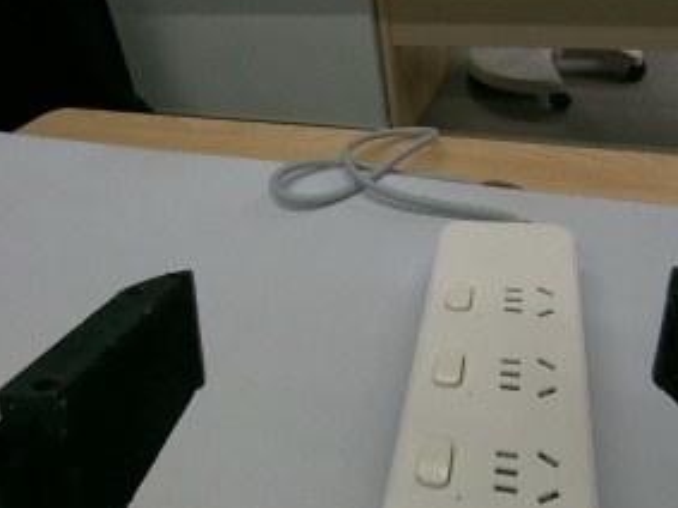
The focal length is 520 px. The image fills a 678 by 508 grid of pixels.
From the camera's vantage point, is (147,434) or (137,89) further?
(137,89)

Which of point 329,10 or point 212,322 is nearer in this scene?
point 212,322

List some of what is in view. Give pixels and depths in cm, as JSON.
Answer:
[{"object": "strip", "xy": [499, 377], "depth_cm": 20.6}]

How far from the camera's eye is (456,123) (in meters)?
1.73

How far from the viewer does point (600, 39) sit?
1207mm

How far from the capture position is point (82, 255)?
0.37 meters

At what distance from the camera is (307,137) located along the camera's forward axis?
0.49 m

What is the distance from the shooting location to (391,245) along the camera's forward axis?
322 mm

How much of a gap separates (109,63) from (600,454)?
5.026ft

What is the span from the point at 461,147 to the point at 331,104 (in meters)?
1.20

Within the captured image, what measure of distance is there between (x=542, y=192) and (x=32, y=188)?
411 millimetres

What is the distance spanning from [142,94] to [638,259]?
186.6 centimetres

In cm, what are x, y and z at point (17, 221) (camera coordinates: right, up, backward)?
(-24.4, 2.5, -41.8)

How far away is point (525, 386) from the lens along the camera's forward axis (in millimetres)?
200

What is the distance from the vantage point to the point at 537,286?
0.24 m

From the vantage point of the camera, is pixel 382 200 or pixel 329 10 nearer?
pixel 382 200

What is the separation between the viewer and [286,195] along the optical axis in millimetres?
371

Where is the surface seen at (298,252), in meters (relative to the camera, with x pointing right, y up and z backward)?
(-0.025, 0.001, -0.332)
